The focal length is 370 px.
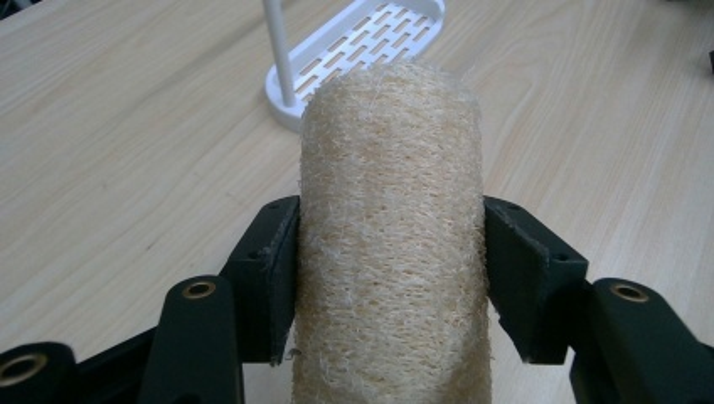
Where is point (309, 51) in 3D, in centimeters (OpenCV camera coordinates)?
(-3.4, -10.7, 25.8)

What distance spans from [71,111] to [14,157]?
0.043 metres

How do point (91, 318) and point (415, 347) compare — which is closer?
point (415, 347)

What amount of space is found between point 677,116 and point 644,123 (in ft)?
0.086

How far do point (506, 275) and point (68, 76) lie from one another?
0.315 m

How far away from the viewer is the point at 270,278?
0.070 m

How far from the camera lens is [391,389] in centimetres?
7.0

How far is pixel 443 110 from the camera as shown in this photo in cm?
8.9

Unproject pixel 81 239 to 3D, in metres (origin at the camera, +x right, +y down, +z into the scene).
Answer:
(-0.147, 0.020, 0.194)

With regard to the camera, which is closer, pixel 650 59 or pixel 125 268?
pixel 125 268

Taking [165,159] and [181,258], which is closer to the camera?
[181,258]

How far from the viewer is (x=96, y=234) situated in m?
0.195

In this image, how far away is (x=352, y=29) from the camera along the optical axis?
285mm

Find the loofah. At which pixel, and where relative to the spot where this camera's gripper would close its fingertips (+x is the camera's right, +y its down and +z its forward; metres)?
(391, 253), offset (-0.002, 0.003, -0.038)

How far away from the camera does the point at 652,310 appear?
0.061 meters

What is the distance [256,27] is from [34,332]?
0.243 m

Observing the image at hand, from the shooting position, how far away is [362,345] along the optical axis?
72 millimetres

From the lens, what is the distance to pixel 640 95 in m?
0.254
